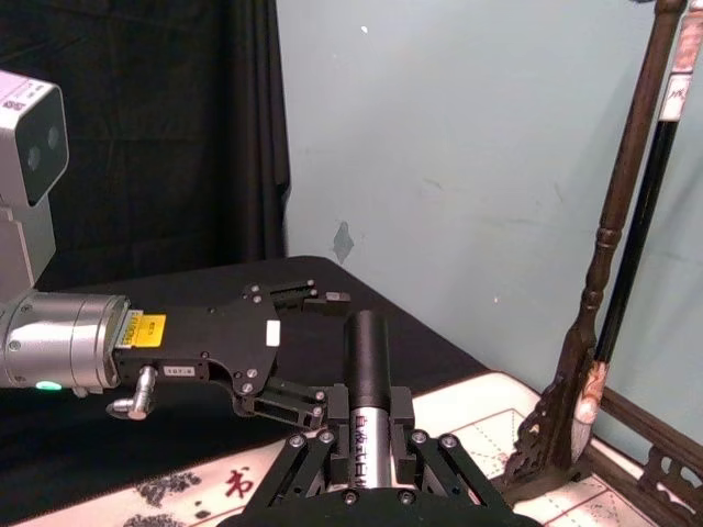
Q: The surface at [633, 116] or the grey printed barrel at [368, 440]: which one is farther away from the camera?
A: the surface at [633, 116]
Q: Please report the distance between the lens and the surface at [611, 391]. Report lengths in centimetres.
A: 26.7 centimetres
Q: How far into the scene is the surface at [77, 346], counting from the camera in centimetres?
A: 23.8 centimetres
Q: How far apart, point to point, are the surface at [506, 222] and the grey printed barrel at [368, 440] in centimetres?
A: 34.0 centimetres
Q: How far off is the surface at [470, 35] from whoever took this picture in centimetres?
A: 44.1 centimetres
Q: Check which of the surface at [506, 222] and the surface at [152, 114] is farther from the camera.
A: the surface at [152, 114]
